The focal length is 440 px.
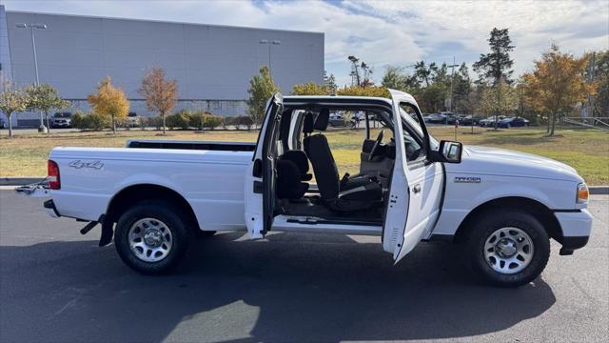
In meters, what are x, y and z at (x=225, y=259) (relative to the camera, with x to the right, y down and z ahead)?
(-0.95, 1.07, 5.33)

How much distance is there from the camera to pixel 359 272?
493 centimetres

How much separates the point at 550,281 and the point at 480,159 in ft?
5.13

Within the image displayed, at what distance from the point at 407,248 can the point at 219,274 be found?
2.15 m

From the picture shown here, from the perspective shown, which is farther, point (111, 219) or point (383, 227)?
point (111, 219)

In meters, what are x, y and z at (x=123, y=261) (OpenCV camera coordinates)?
(-2.03, 1.01, 4.93)

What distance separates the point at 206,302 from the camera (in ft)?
13.6

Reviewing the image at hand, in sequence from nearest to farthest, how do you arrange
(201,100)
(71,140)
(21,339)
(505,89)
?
(21,339), (71,140), (505,89), (201,100)

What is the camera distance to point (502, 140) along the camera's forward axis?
25922 millimetres

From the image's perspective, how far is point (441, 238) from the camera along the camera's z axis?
14.8 ft

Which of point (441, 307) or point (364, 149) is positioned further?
point (364, 149)

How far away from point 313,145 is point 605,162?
43.5 feet

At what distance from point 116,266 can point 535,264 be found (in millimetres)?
4518

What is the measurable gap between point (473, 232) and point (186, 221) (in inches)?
117

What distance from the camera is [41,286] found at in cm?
450

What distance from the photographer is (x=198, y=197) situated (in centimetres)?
462

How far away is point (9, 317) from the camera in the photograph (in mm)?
3809

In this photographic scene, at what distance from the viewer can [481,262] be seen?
4.42 meters

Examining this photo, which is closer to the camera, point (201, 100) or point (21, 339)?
point (21, 339)

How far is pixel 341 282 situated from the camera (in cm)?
462

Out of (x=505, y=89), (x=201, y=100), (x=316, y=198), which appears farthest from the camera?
(x=201, y=100)

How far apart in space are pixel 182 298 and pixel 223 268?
0.87 meters

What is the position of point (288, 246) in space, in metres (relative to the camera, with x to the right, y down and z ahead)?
(-0.21, 1.00, 5.88)
